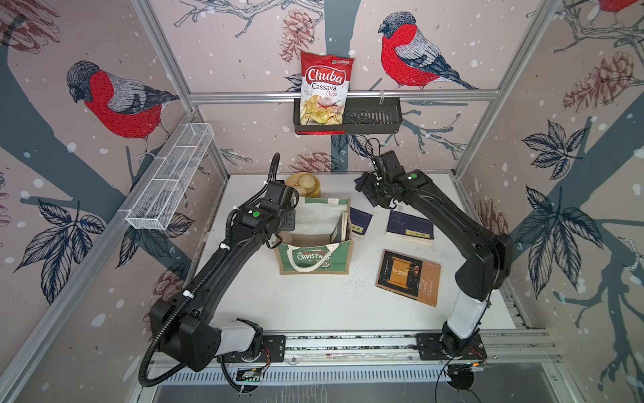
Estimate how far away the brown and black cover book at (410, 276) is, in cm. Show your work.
Opposite edges: (404, 296), (415, 256)
Real size: about 15.3 cm
Size in the image = sqrt((415 - 404)^2 + (296 - 256)^2) = 41 px
Focal length: about 240 px
Distance = focal length * real size / size in the image = 240 * 15.3 / 41 = 89.6 cm
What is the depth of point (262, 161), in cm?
122.7
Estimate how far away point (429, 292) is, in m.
0.846
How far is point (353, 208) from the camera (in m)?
1.097
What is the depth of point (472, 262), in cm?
46.7
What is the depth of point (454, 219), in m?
0.519
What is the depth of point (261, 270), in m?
0.911
